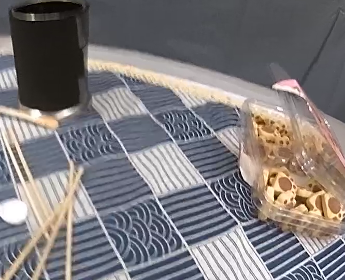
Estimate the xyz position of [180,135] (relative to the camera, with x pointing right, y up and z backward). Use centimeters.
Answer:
(1.1, 0.6, -46.1)

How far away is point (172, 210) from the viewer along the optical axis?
1.173ft

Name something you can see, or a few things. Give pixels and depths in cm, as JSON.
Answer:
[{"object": "thin wooden chopsticks", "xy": [44, 227], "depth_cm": 30.1}]

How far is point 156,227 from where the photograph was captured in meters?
0.336

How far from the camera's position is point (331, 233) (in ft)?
1.174

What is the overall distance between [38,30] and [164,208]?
260mm

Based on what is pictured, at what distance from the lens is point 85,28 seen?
39.3 cm

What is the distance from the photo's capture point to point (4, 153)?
0.373 meters

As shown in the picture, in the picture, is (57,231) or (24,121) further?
(24,121)

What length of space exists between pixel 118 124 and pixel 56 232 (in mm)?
195

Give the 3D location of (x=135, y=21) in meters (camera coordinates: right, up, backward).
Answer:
(-0.060, 0.231, -0.586)

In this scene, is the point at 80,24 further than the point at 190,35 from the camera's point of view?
No

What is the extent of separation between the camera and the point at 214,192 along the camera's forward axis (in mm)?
393

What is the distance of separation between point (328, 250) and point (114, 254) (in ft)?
0.904

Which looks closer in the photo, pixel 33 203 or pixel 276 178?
pixel 33 203

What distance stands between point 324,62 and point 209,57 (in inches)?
8.82

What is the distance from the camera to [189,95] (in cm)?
55.2

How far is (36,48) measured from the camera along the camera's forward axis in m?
0.363
